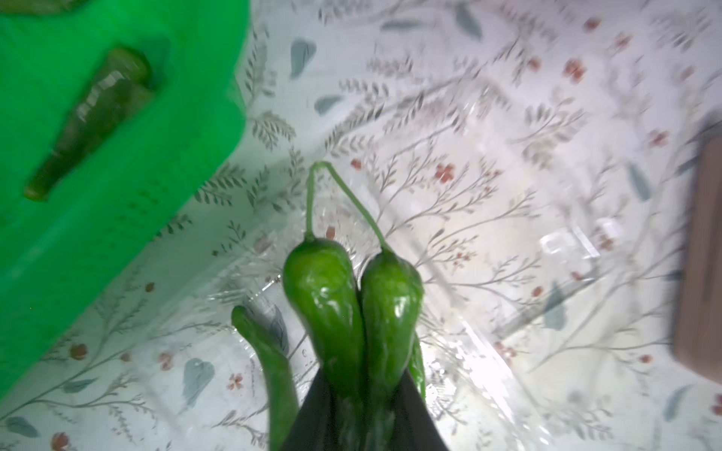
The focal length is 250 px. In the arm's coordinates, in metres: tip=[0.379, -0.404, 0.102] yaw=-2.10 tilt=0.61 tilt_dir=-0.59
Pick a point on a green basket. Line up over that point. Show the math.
Green basket: at (71, 238)
Where the gripper would land: (360, 367)
Error right in the picture ≈ -0.098 m
Error up in the picture ≈ 0.045 m
Picture right, in the arm's axes = (cos(yaw), sin(yaw)) = (cos(-2.10), sin(-2.10)) = (-0.505, -0.863)
Picture up, in the arm's axes = (-sin(yaw), cos(yaw)) = (0.863, -0.505)
Move = error right × picture right + error up × picture up = -0.098 × (-0.505, -0.863) + 0.045 × (0.863, -0.505) = (0.088, 0.062) m
New position = tip + move = (0.379, -0.404) + (0.088, 0.062) = (0.467, -0.342) m
Distance to move = √(0.088² + 0.062²) = 0.108 m
Lined up already (within 0.02 m)? 0.108 ≥ 0.02, so no
